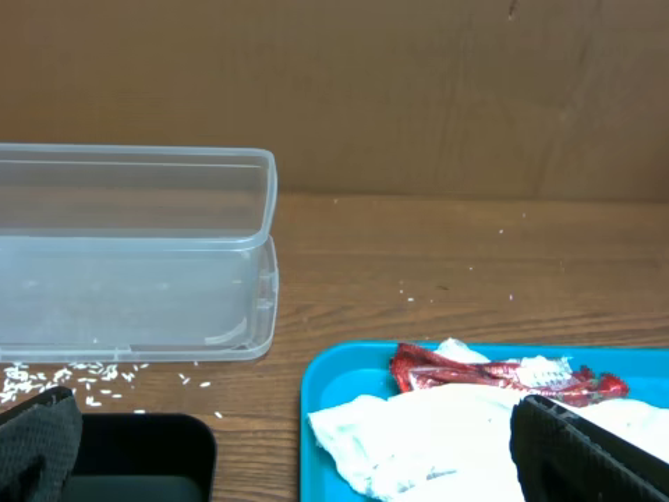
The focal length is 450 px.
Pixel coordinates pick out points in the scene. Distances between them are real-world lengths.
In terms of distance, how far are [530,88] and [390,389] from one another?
0.427 metres

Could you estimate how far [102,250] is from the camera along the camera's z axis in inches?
10.32

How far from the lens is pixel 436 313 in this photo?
15.98 inches

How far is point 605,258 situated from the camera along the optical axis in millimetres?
516

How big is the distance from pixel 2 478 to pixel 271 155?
1.175 ft

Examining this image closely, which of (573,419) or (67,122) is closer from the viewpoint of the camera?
(573,419)

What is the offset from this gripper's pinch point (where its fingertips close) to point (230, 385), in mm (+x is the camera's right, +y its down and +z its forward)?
(-65, 61, 218)

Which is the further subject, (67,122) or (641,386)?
(67,122)

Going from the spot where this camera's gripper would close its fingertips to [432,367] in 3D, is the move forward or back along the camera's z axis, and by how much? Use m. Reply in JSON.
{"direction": "forward", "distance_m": 0.217}

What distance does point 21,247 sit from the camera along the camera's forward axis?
25.5 centimetres

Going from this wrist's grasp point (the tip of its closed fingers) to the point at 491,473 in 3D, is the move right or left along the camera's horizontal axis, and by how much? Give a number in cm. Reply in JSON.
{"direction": "right", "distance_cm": 9.1}

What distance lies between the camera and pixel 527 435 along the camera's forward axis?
0.093m

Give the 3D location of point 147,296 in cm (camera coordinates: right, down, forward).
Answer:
(-12.7, 3.1, 29.7)

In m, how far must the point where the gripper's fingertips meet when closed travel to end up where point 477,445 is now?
0.197

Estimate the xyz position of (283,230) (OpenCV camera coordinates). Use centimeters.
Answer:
(-5.9, -2.3, 51.4)

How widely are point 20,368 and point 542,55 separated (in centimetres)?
61.0

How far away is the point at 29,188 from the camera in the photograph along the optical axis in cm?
41.7

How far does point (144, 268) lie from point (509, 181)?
0.507 metres

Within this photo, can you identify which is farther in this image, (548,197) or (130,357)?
(548,197)

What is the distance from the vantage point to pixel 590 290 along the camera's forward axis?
0.458 metres

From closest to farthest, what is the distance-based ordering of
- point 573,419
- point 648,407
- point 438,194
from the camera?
point 573,419 → point 648,407 → point 438,194

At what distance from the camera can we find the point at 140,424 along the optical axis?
0.232m

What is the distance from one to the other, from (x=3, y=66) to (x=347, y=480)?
22.23 inches

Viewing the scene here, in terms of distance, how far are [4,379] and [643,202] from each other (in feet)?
2.529

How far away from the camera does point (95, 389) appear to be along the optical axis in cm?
29.7

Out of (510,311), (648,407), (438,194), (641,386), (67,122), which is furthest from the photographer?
(438,194)

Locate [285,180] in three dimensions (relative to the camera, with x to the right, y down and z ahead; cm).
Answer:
(-6.6, -9.3, 59.4)
